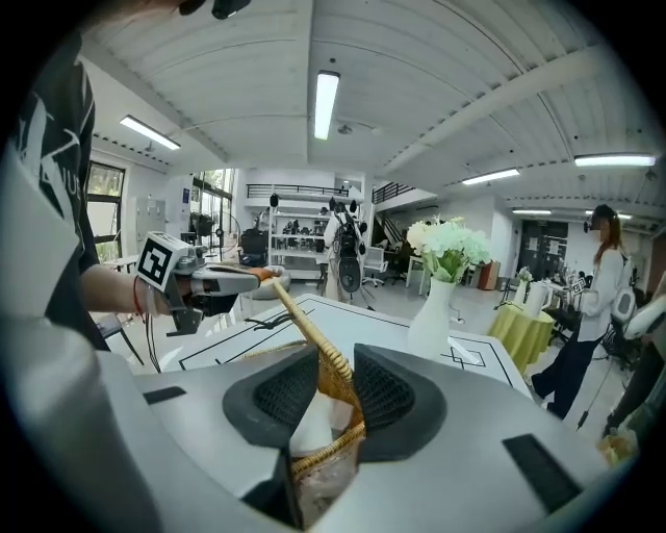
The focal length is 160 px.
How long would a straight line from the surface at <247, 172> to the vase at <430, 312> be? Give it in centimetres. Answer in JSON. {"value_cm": 960.9}
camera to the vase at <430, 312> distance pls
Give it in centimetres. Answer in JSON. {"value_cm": 32.6}
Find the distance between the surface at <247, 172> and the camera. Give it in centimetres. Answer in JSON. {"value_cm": 682.9}
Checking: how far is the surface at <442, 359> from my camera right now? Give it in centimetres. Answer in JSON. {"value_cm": 32.9}
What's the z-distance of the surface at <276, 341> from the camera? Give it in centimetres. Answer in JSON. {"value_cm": 38.3}
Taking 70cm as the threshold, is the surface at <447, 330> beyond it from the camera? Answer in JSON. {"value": false}
